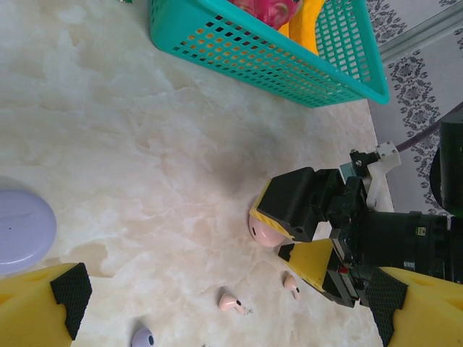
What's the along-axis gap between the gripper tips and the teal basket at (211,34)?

That'd be 21.1 centimeters.

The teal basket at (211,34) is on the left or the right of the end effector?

The answer is left.

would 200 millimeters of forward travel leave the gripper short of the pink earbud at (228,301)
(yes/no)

no

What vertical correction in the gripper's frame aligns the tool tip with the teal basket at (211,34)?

Move the gripper 7.5 centimeters up.

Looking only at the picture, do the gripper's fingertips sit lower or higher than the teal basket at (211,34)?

In the picture, the gripper's fingertips appear lower than the teal basket at (211,34).

